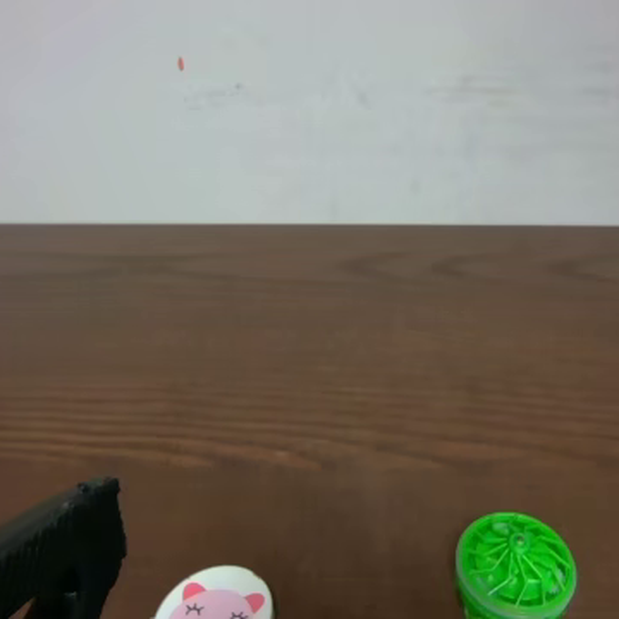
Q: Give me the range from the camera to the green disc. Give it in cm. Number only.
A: 23.8
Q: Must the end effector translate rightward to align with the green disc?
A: yes
